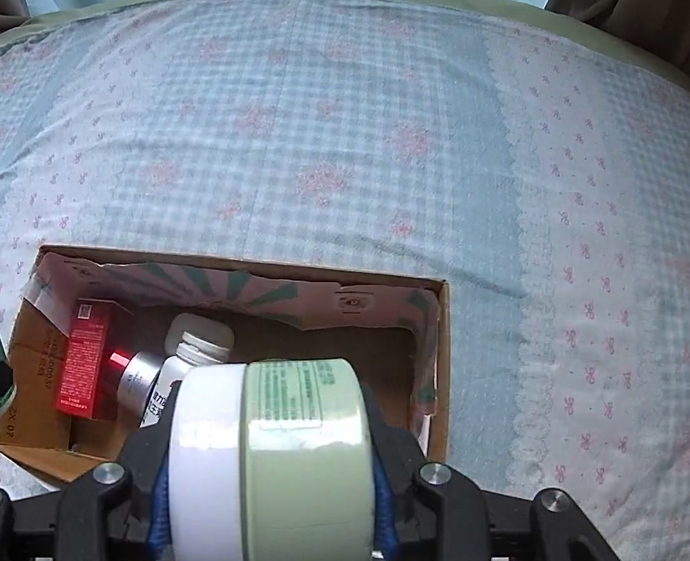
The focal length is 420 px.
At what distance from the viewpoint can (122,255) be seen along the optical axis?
10.68 inches

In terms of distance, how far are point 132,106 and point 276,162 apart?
8.76 inches

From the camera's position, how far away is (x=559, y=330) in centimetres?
35.0

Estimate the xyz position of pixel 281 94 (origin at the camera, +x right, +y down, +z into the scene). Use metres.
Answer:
(-0.066, -0.215, 0.443)

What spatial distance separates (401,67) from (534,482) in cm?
46.3

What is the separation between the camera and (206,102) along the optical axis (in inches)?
17.42

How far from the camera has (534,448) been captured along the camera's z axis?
31.6cm

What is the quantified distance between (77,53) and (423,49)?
53.3 centimetres

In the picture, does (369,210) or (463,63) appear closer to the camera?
(369,210)

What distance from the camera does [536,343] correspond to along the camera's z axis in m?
0.347

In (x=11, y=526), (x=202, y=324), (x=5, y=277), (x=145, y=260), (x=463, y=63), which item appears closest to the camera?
(x=11, y=526)

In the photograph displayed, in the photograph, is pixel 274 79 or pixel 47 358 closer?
pixel 47 358

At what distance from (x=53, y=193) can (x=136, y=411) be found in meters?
0.303

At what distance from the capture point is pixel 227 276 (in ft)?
0.919

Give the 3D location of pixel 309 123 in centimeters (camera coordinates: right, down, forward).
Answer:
(-3.4, -16.8, 42.6)

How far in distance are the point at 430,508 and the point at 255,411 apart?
0.042 metres

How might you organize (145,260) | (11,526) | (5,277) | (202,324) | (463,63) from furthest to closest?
(463,63)
(5,277)
(202,324)
(145,260)
(11,526)

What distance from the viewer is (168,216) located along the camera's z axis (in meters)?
0.386

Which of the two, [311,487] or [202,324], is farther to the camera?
[202,324]

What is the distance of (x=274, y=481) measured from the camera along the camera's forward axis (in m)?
0.073

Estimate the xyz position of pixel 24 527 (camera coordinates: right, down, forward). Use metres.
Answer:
(-0.060, 0.049, 0.052)

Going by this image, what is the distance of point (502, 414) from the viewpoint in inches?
12.87

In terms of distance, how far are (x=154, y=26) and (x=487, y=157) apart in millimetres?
513
